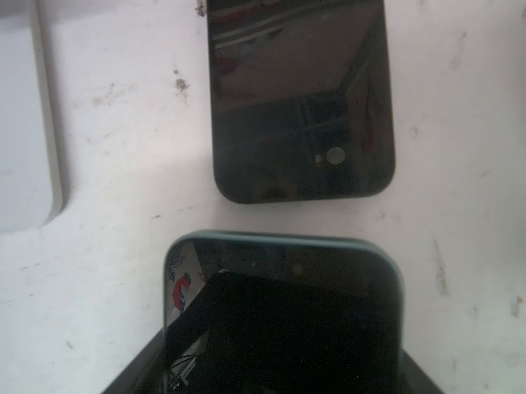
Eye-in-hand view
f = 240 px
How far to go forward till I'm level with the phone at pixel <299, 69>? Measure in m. 0.046 meters.
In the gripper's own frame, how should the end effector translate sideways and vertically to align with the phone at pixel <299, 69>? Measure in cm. Right 1.0 centimeters / up 8.6 centimeters.
